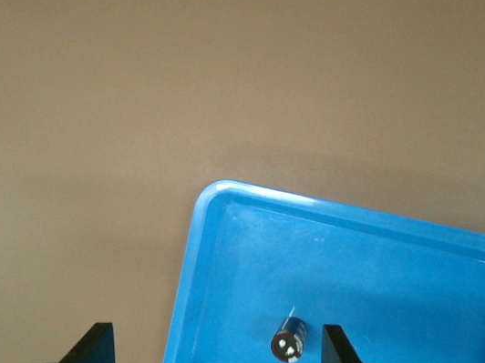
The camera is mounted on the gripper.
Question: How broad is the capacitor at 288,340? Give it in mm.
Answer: Approx. 27 mm.

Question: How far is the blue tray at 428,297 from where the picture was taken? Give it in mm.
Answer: Approx. 334 mm.

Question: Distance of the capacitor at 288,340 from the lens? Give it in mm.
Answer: Approx. 327 mm.

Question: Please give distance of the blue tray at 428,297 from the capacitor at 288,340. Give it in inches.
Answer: Approx. 5.5 in.

